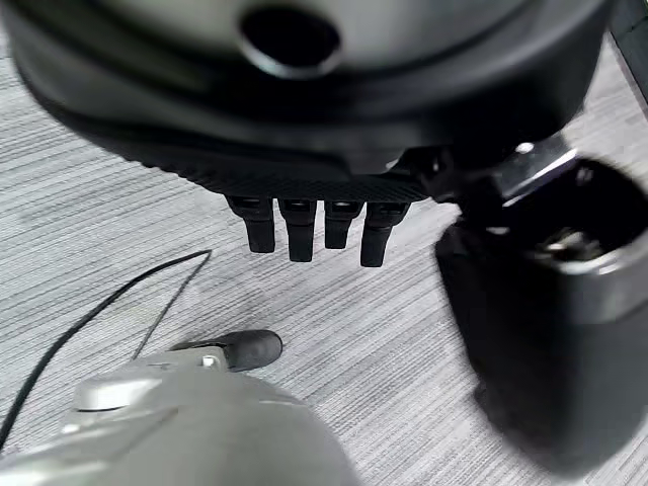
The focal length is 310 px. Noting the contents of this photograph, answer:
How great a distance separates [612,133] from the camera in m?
0.932

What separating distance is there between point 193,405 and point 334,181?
0.204 meters

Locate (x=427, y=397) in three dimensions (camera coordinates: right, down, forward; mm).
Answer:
(194, 312, 673)

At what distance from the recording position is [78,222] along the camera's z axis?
0.569 m

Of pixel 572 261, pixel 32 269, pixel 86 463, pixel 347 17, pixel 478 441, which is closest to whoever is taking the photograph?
pixel 347 17

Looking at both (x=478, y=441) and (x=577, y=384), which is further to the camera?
(x=478, y=441)

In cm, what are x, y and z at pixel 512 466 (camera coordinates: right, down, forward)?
(40.2, 48.9, 70.8)

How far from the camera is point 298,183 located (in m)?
0.077

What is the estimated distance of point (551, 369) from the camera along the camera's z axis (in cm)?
8.2

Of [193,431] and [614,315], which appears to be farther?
[193,431]

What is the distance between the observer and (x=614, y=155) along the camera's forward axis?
0.921 m

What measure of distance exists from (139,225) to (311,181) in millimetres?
639

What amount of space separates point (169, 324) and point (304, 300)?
0.842 ft

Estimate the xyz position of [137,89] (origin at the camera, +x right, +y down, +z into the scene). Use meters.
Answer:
(-0.032, -0.026, 0.048)

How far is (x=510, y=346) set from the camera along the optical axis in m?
0.089

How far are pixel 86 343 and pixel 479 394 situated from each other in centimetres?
68.4

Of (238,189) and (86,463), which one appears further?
(86,463)

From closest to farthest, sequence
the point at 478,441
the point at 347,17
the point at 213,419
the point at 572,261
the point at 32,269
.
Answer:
the point at 347,17
the point at 572,261
the point at 213,419
the point at 32,269
the point at 478,441

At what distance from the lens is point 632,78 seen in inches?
38.85

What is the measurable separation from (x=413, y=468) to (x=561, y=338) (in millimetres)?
717

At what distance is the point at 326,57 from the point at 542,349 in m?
0.086

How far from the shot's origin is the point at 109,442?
0.170 metres

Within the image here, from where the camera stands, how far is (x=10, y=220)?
54.4 cm
